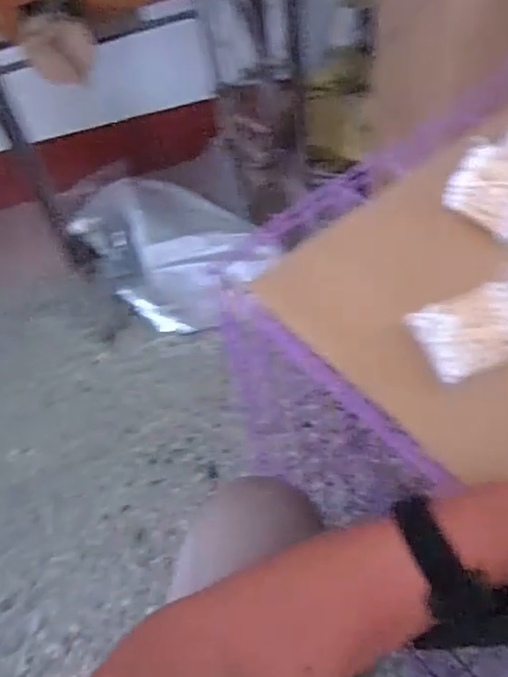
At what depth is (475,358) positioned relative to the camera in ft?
1.363

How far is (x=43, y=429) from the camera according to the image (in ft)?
3.693

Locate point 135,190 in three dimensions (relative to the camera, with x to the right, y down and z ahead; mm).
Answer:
(-257, -322, 1293)

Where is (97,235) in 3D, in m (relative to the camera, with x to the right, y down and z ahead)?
(-0.326, -0.214, 1.236)

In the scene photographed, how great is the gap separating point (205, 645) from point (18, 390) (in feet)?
3.280

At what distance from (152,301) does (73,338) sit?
19.9 cm

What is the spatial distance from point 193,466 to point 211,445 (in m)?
0.051

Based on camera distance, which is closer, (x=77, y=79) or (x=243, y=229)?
(x=77, y=79)

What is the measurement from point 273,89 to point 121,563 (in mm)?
910

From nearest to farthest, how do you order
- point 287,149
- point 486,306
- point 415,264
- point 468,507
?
point 468,507 → point 486,306 → point 415,264 → point 287,149

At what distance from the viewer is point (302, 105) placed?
1.168 meters

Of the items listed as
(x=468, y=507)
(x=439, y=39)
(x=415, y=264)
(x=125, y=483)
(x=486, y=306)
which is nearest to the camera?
(x=468, y=507)

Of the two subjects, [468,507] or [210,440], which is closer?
[468,507]

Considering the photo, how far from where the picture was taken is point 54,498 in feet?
3.384

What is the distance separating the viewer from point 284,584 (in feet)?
1.067

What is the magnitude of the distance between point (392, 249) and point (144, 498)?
68.6 centimetres

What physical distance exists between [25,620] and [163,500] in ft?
0.923

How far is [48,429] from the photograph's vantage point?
1.126 m

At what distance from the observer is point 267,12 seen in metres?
1.099

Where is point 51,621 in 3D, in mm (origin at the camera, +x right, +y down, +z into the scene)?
(-323, 452, 911)

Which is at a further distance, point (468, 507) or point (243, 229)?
point (243, 229)

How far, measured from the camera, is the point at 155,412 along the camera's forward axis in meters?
1.136

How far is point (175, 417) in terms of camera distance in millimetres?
1125
